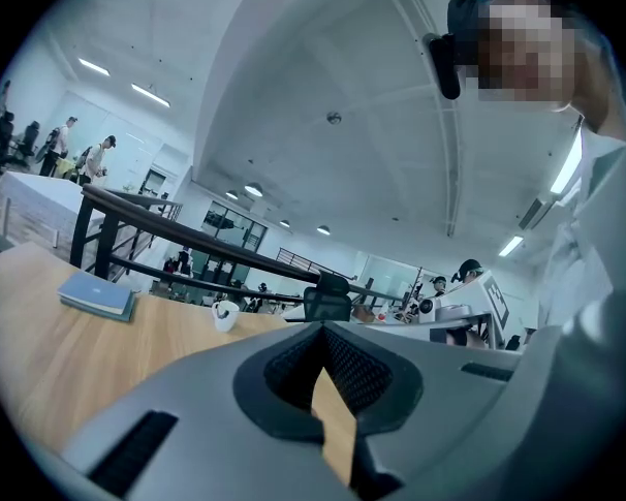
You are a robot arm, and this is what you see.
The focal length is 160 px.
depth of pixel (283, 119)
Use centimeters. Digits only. 214.7
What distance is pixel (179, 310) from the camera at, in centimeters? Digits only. 44.1
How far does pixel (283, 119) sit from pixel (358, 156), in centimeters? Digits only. 150.9
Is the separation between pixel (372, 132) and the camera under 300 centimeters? Yes
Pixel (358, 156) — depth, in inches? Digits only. 102.0
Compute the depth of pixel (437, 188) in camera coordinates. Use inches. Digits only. 99.3
